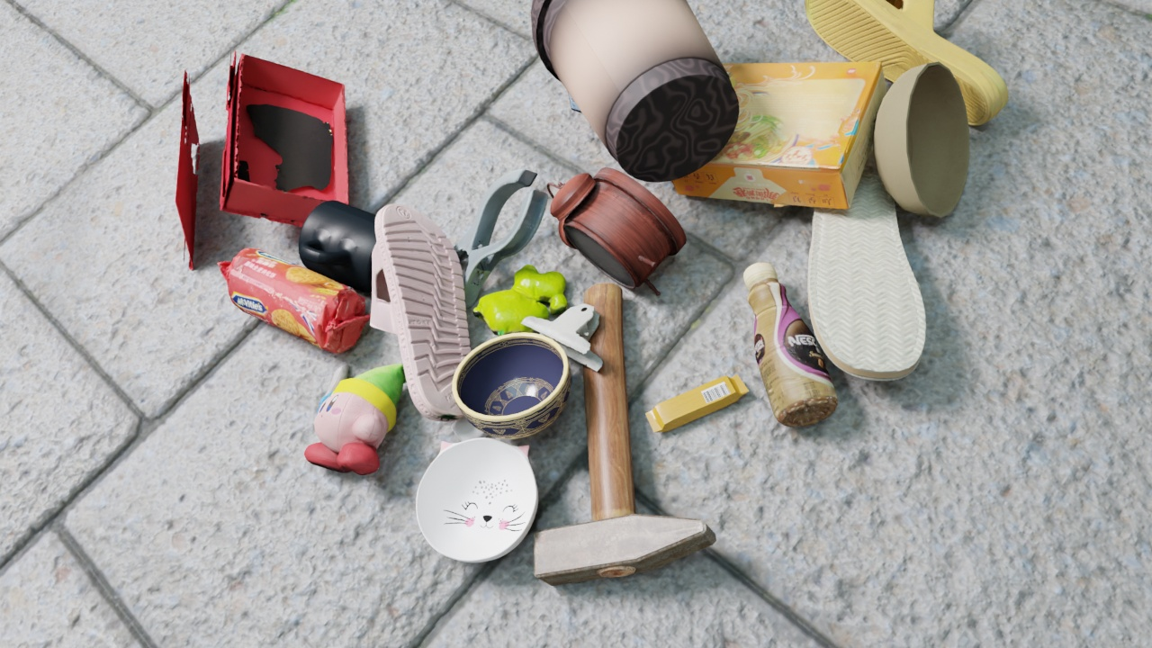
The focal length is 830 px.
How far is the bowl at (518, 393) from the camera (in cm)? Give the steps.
Opposite edges: (451, 384), (571, 384)
Actual size across the view ≈ 11.5 cm
Size in pixels = 571 - 451 = 120 px
Distance = focal length × actual size / size in pixels = 830 × 11.5 / 120 = 79.5 cm
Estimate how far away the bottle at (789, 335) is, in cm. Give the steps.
Opposite edges: (757, 262), (811, 425)
Actual size across the view ≈ 16.5 cm
Size in pixels = √((811 - 757)² + (425 - 262)²) = 172 px
Distance = focal length × actual size / size in pixels = 830 × 16.5 / 172 = 79.6 cm
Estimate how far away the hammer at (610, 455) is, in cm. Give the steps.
Opposite edges: (592, 285), (694, 553)
Actual size across the view ≈ 27.4 cm
Size in pixels = √((694 - 592)² + (553 - 285)²) = 287 px
Distance = focal length × actual size / size in pixels = 830 × 27.4 / 287 = 79.2 cm
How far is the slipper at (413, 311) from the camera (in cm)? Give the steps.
Opposite edges: (422, 214), (422, 415)
Actual size across the view ≈ 20.9 cm
Size in pixels = 415 - 214 = 201 px
Distance = focal length × actual size / size in pixels = 830 × 20.9 / 201 = 86.3 cm
